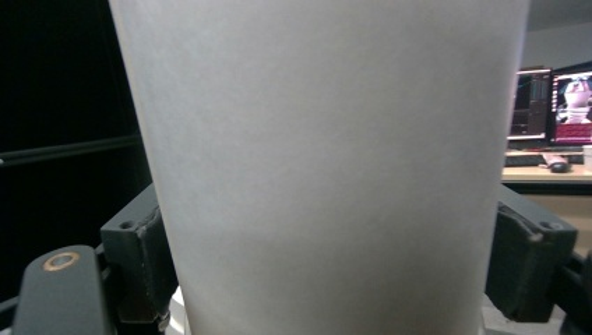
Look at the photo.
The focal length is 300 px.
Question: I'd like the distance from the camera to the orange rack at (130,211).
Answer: Not found.

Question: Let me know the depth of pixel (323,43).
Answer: Around 38 mm.

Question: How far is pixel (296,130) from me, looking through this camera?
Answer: Around 42 mm.

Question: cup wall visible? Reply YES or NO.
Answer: YES.

